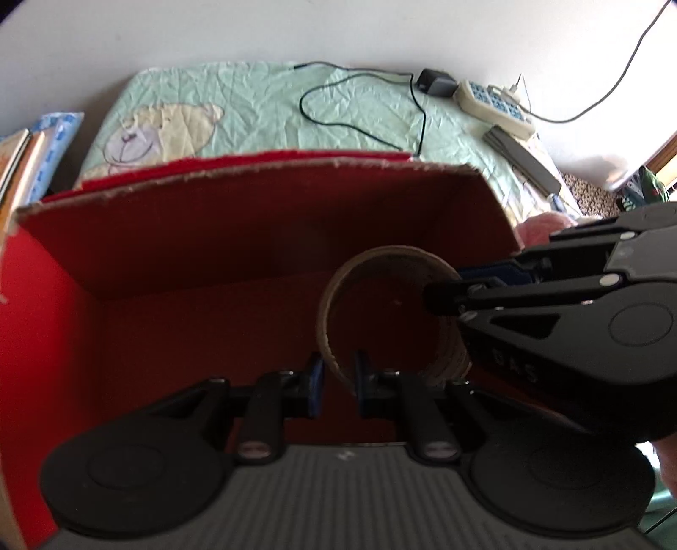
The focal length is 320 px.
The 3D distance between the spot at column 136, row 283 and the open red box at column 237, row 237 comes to 0.095 meters.
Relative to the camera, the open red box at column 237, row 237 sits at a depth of 0.188 meters.
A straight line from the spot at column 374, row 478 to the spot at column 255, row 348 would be 0.191 meters long.
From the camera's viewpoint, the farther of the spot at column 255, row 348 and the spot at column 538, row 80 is the spot at column 538, row 80.
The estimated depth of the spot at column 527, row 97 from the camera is 0.527 meters.
